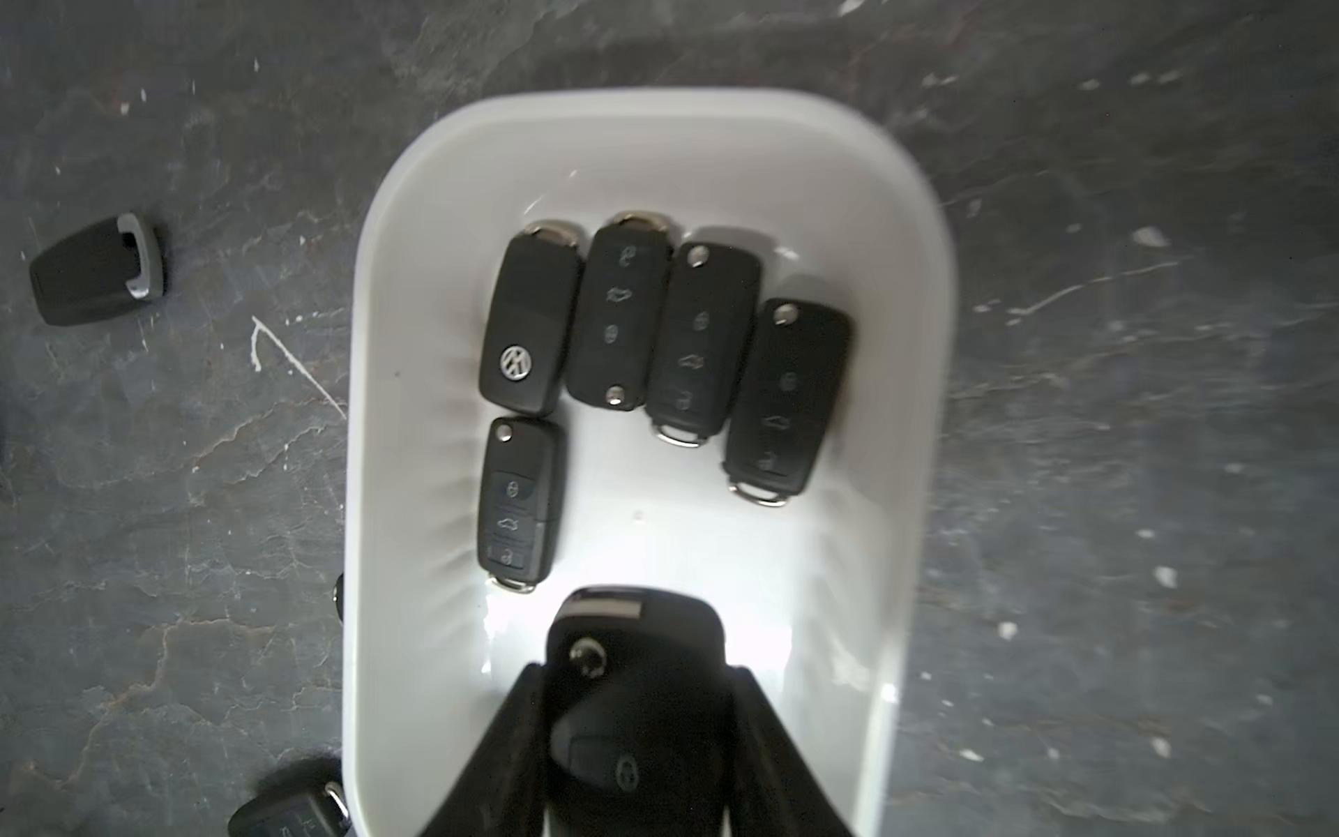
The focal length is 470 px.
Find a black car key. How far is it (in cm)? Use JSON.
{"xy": [797, 358], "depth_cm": 16.1}
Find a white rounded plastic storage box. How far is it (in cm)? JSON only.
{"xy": [764, 169], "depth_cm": 13.0}
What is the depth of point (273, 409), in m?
0.235
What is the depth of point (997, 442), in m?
0.168
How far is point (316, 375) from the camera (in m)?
0.228
